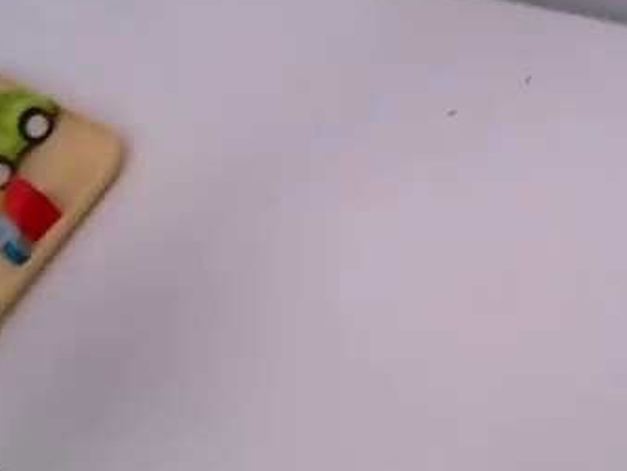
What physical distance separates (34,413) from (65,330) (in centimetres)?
5.5

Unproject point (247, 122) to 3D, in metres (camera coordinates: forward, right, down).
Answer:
(0.500, -0.045, -0.078)

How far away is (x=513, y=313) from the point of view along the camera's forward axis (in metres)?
0.351

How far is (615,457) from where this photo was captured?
300 mm

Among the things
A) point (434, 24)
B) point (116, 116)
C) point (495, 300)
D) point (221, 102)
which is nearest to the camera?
point (495, 300)

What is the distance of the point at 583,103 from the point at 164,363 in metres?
0.281

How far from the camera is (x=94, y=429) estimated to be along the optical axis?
421 millimetres

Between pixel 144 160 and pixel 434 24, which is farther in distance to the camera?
pixel 144 160

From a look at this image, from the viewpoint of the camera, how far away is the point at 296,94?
49.4cm

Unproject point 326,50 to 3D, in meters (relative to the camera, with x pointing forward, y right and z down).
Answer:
(0.505, 0.009, -0.129)

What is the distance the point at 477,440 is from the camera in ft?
1.073

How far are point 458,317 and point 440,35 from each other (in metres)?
0.202

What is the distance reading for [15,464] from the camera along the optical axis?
43.2 cm

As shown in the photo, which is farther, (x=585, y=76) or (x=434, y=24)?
(x=434, y=24)

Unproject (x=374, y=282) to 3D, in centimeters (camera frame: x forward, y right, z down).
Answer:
(39.3, 3.3, 2.6)

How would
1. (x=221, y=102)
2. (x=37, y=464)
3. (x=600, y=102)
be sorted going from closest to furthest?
(x=600, y=102), (x=37, y=464), (x=221, y=102)

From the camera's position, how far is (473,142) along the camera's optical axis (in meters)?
0.414

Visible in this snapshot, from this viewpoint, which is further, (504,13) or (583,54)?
(504,13)

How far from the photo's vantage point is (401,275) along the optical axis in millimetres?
389

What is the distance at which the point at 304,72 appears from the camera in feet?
1.646

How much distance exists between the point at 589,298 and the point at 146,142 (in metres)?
0.335

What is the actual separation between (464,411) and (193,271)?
0.637ft

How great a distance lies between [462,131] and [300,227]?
0.111 metres
